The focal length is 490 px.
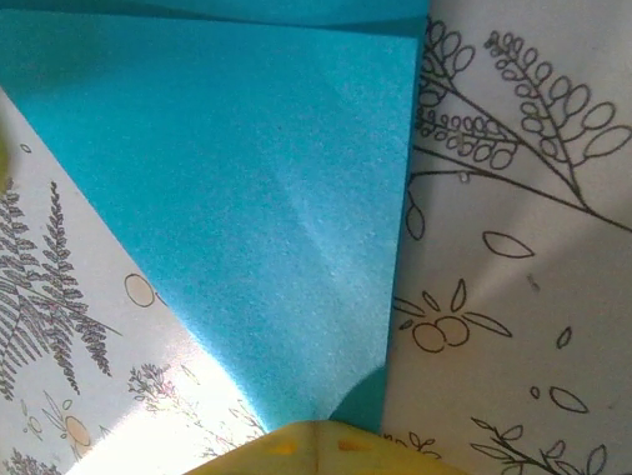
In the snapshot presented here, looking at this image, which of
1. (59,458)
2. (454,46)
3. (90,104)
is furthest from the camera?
(59,458)

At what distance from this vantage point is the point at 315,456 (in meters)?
0.07

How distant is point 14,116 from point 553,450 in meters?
0.12

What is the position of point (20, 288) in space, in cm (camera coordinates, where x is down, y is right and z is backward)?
(1.4, -8.0, -12.9)

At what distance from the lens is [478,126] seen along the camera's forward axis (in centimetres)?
6.1

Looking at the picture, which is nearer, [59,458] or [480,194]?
[480,194]

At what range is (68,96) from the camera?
0.297 feet

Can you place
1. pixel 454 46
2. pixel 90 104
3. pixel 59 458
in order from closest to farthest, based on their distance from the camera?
pixel 454 46
pixel 90 104
pixel 59 458

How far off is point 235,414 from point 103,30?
0.08 metres

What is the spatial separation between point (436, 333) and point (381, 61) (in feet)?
0.13

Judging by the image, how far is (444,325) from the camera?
7.2cm

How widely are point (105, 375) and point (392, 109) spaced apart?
0.10m

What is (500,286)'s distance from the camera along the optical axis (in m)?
0.07

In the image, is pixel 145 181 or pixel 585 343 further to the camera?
pixel 145 181

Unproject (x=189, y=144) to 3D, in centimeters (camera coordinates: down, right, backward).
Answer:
(-1.5, -2.1, -8.1)

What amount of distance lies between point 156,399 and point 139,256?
3.9 centimetres

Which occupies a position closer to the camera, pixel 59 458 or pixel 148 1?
pixel 148 1

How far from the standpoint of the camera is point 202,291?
0.09 meters

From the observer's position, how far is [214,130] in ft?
0.26

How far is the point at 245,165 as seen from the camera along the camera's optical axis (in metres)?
0.08

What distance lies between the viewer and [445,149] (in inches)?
2.52

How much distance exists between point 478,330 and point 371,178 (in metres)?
0.03

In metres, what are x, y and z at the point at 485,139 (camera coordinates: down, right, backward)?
(-0.012, 0.021, -0.061)
